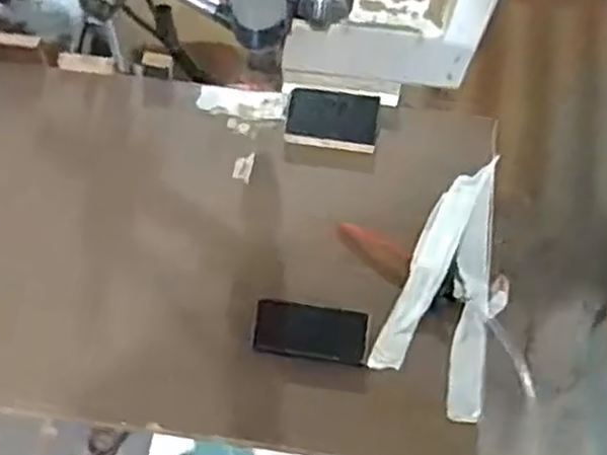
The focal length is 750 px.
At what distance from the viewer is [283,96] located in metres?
0.817

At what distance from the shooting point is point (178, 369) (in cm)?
72.4

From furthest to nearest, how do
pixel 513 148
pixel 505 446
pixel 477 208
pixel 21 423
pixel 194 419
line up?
pixel 513 148 → pixel 505 446 → pixel 21 423 → pixel 477 208 → pixel 194 419

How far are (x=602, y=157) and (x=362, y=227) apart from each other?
4.144 ft

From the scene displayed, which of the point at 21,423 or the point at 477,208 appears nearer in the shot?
the point at 477,208

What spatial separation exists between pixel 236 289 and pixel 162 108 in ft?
0.718

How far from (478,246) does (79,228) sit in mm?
411

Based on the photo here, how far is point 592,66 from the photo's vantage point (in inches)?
73.15

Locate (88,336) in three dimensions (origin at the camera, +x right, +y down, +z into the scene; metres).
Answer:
(-0.218, 0.111, 0.736)

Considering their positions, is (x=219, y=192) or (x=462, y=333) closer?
(x=462, y=333)

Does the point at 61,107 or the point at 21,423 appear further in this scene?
the point at 21,423

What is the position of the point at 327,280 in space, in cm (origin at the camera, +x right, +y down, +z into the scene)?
(2.3, 5.4, 75.0)

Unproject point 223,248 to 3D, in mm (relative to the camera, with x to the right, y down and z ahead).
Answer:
(-84, 23, 773)

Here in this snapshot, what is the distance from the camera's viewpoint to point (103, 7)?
2.332 ft

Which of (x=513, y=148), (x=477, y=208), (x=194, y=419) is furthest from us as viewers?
(x=513, y=148)

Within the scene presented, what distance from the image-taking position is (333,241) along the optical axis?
2.505ft

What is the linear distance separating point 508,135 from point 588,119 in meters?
0.195

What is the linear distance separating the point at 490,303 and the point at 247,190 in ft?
0.885

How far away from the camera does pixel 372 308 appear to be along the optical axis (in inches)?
28.94

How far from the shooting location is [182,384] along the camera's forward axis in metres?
0.716

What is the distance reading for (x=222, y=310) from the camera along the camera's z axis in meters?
0.746

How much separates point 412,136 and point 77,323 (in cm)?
39.6

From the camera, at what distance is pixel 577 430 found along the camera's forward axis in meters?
1.532
